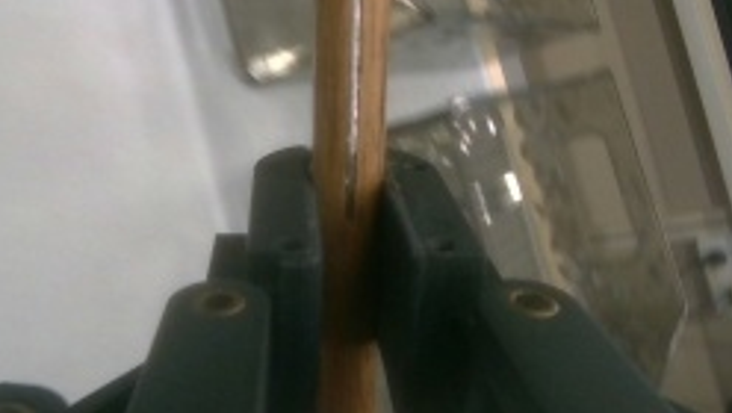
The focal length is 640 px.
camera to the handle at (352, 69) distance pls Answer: Approx. 3.5 in
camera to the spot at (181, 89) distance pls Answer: Approx. 8.2 in
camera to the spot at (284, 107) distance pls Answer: Approx. 10.0 in
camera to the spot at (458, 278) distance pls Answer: Approx. 2.9 in
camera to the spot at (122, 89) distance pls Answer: Approx. 7.3 in
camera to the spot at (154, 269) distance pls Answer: Approx. 7.3 in
